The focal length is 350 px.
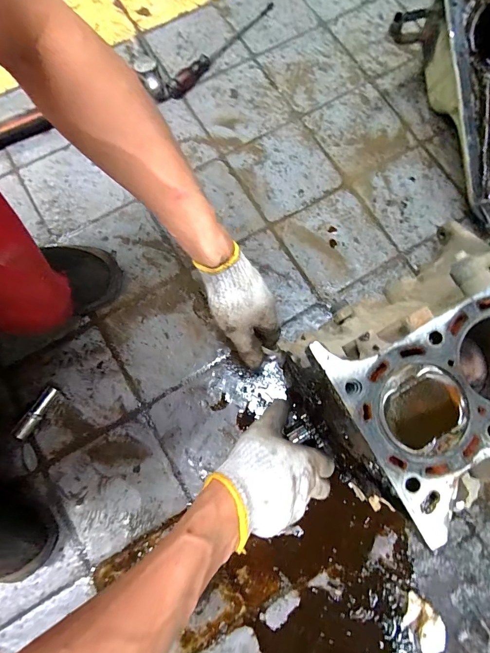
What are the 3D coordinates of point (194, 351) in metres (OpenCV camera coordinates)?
(-0.073, 0.042, 0.531)

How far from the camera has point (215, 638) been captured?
0.414m

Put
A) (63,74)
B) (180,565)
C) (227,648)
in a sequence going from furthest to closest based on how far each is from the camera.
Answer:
(227,648) > (63,74) > (180,565)

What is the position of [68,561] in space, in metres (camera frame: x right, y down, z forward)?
(-0.230, 0.312, 0.456)

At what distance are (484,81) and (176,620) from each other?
2.526 ft

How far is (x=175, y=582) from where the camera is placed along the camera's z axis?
249 millimetres

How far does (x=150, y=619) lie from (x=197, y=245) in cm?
32.0

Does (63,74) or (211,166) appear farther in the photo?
(211,166)

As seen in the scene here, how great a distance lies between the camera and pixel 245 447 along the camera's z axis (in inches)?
13.41

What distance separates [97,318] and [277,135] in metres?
0.430

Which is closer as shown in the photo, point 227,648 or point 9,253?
point 9,253

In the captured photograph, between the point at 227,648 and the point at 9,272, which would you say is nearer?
the point at 9,272

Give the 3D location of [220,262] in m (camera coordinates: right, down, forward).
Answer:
(-0.024, -0.064, 0.377)

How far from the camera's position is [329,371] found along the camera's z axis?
25.6 cm

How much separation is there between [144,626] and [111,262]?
45.7cm

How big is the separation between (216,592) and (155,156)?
0.513 m

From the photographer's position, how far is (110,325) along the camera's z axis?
551 mm

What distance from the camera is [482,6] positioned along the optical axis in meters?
0.520

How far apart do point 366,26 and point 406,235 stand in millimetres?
441

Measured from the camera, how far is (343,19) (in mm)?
706

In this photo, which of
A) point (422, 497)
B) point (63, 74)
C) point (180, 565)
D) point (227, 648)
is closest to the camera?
point (422, 497)

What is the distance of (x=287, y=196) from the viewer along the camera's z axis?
1.955 feet

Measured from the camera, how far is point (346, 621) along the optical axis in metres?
0.406
